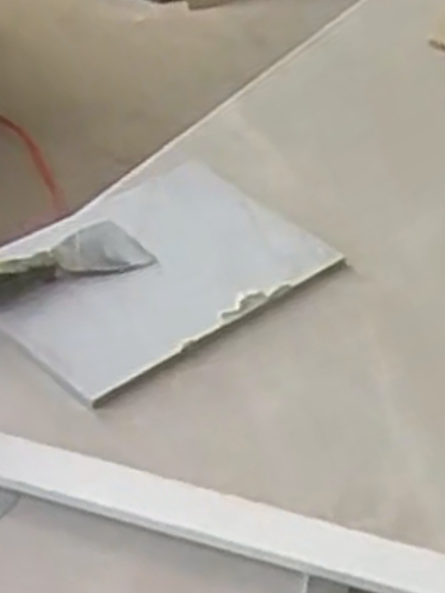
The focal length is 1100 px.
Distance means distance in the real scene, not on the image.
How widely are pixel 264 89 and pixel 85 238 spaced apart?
0.38 metres

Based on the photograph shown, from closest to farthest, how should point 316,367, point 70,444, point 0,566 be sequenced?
point 0,566, point 70,444, point 316,367

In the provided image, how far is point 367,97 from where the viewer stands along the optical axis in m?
1.30

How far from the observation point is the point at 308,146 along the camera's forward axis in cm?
123.3

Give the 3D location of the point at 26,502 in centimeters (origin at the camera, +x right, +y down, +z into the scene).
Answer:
(-14.3, 15.0, 78.3)

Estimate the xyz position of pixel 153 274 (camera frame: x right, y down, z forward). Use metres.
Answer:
(-0.064, -0.020, 1.013)

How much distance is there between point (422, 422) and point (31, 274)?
0.36m

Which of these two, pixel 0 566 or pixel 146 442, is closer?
pixel 0 566

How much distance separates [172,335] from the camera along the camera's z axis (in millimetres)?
920

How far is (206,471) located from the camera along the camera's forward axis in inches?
32.51

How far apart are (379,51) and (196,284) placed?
524mm

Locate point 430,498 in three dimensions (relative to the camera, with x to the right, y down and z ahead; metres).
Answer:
(0.163, 0.159, 0.870)

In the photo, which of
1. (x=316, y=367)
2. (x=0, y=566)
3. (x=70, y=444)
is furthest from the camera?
(x=316, y=367)

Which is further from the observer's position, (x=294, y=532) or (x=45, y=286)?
(x=45, y=286)

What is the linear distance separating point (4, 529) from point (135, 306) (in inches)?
10.28

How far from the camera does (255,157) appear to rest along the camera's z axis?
3.942ft

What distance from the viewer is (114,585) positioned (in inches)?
29.50

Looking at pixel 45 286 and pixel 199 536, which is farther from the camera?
pixel 45 286

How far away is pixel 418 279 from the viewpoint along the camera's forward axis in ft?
3.50

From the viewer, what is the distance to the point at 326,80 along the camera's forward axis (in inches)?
52.13

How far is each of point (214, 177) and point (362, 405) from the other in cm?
33.7

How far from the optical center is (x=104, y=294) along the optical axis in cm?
97.5

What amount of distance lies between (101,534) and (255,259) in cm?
34.9
